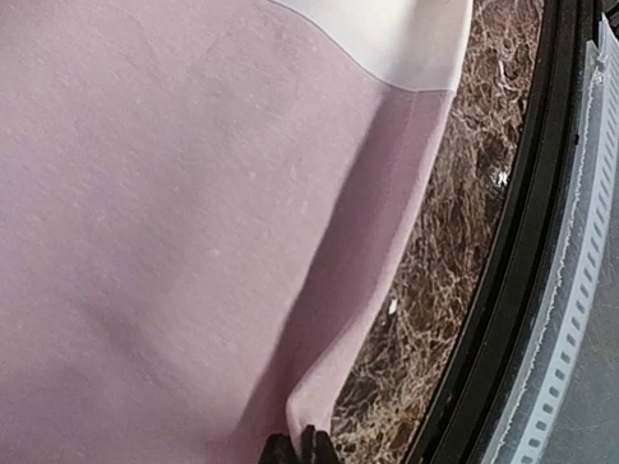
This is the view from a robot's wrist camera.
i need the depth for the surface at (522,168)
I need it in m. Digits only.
0.202
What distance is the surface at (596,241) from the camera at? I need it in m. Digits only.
0.249
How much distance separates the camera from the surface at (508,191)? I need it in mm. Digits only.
194
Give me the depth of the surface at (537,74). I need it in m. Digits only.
0.216
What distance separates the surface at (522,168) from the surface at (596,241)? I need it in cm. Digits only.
10.4
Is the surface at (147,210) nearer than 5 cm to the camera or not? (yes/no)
No
